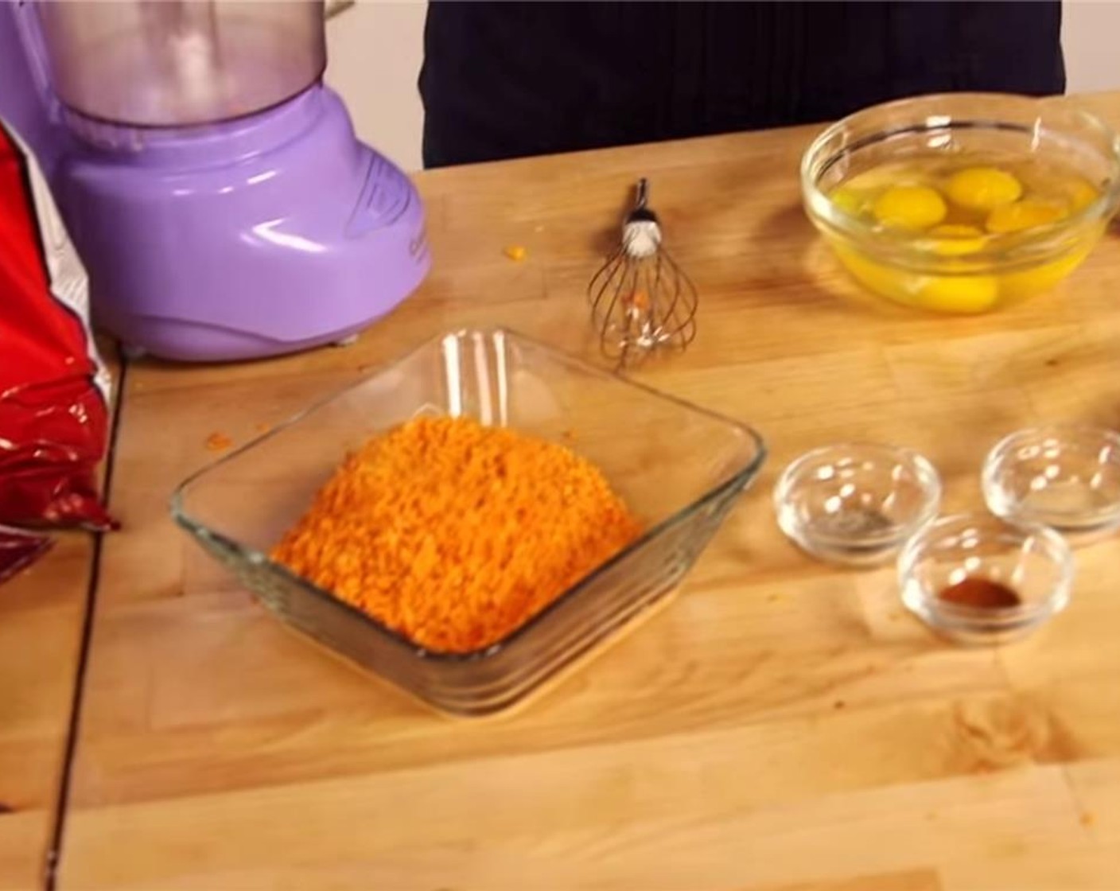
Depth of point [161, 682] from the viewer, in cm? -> 117.1 cm
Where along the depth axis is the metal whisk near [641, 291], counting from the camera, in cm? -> 137.6 cm
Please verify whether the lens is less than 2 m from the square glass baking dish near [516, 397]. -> Yes
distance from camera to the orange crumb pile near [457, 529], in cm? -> 116.4 cm
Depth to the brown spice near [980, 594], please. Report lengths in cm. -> 116.6 cm
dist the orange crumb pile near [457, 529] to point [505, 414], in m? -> 0.136 m
